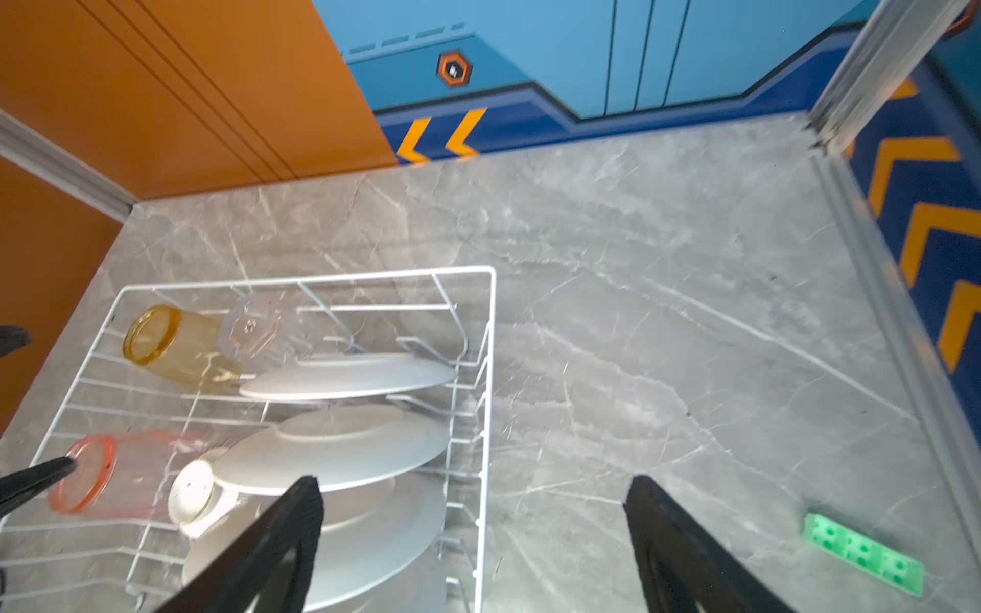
To slide the green studded block @ (x=866, y=554) to the horizontal centre of the photo, which way should it move, left or right? left
If you covered the half of the photo that does show the green studded block @ (x=866, y=554), which half would stay visible, left or right? left
